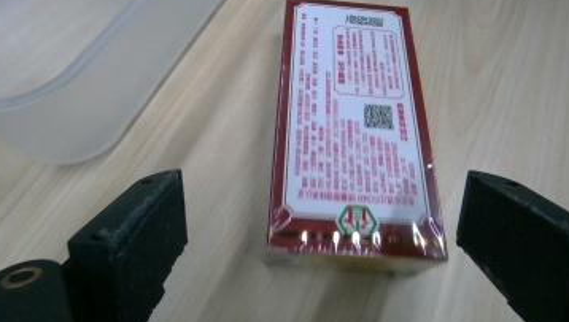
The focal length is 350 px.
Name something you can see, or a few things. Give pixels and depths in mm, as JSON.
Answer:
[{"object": "box", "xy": [353, 143], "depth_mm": 126}]

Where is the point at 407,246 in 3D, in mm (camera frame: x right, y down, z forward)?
(39, 27, 109)

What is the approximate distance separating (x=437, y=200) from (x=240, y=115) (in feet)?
0.299

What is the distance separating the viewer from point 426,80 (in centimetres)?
17.7

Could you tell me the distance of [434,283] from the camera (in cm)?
12.9

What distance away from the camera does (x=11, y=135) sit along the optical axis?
11.4 centimetres

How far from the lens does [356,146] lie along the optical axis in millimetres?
126

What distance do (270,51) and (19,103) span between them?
114mm

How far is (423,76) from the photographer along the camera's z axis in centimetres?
17.8

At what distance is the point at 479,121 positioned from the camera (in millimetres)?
166

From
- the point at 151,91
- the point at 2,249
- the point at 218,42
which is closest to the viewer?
the point at 2,249

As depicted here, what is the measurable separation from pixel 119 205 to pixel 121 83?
0.222ft

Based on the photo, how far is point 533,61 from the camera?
0.188 m

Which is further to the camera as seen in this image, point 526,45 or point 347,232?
point 526,45

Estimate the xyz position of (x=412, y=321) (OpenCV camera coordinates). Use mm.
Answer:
(46, 58, 122)

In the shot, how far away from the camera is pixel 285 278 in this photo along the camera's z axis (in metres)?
0.127

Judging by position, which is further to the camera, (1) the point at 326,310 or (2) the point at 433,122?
(2) the point at 433,122

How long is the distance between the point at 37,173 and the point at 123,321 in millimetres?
105
